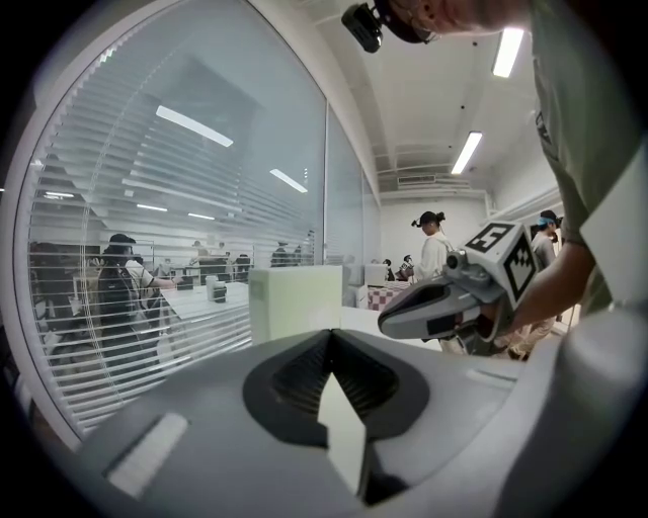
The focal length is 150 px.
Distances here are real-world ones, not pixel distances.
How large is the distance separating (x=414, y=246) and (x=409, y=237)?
277 mm

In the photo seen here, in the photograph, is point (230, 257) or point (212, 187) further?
point (230, 257)

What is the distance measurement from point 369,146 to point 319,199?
2.673m

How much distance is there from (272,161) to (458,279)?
66.3cm

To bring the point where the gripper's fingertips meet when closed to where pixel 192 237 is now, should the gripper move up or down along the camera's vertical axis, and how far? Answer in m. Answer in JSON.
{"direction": "up", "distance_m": 0.100}

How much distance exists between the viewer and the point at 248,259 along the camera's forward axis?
1.528ft

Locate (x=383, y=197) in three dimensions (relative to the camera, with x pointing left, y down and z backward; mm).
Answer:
(-1562, -1603, -3914)

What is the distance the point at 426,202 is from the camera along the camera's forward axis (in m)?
3.552

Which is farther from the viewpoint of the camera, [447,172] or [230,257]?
[447,172]

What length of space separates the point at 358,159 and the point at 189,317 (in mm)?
2217

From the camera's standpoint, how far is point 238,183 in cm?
40.9

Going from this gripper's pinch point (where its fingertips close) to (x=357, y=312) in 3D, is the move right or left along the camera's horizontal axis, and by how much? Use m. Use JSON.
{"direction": "right", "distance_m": 0.193}

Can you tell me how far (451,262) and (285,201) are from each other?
0.603 m

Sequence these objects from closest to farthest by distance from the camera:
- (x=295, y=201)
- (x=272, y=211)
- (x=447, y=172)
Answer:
(x=272, y=211) → (x=295, y=201) → (x=447, y=172)

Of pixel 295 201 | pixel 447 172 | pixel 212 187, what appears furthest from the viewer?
pixel 447 172

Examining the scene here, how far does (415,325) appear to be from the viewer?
13.7cm

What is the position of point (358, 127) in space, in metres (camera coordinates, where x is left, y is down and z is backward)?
(-0.485, -1.913, -1.860)

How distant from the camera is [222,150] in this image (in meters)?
0.339

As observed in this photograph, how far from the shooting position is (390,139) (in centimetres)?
241.1

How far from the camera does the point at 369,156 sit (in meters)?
2.478

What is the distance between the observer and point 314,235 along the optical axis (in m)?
0.819

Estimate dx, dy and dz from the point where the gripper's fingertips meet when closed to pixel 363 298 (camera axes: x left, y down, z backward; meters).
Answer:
(-0.350, 0.358, -1.291)

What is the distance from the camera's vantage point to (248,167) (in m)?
0.434

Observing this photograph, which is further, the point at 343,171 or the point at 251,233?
the point at 343,171

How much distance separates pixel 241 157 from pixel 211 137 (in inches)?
4.55

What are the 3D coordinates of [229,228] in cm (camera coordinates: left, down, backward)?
(28.3, -8.1, -39.9)

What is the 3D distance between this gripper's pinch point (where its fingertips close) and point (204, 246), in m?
0.403
